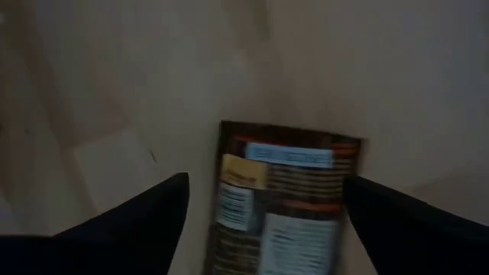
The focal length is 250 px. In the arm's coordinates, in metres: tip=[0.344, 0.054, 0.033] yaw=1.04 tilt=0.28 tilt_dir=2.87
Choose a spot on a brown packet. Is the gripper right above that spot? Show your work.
Brown packet: at (283, 202)
Where the gripper would land: (268, 168)
Gap right in the image: about 0.009 m
Gap up in the image: about -0.020 m
Image right, in the arm's axes = (cos(yaw), sin(yaw)) = (cos(1.04), sin(1.04)) = (0.506, 0.862)
Image up, in the arm's axes = (-sin(yaw), cos(yaw)) = (-0.862, 0.506)
Move = gap right * image right + gap up * image up = 0.009 * (0.506, 0.862) + (-0.020) * (-0.862, 0.506) = (0.022, -0.002) m
Goal = tip + move = (0.344, 0.054) + (0.022, -0.002) = (0.366, 0.052) m
Distance to move = sqrt(0.022^2 + (-0.002)^2) = 0.022 m
Lined up (within 0.02 m)? 0.022 >= 0.02, so no
